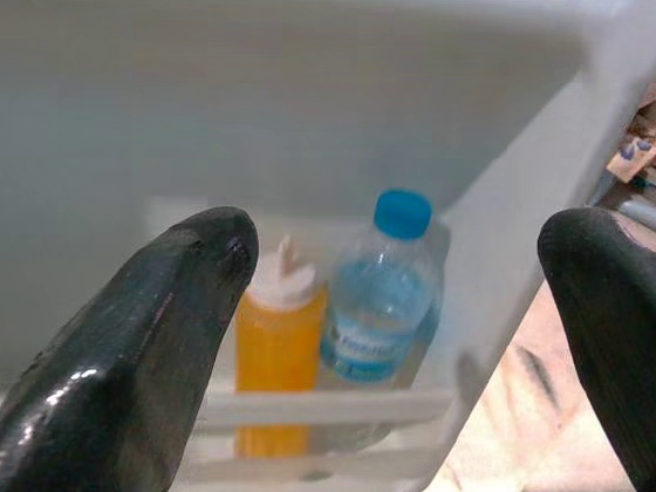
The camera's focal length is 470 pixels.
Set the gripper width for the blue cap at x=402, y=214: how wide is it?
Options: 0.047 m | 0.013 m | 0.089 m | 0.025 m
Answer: 0.025 m
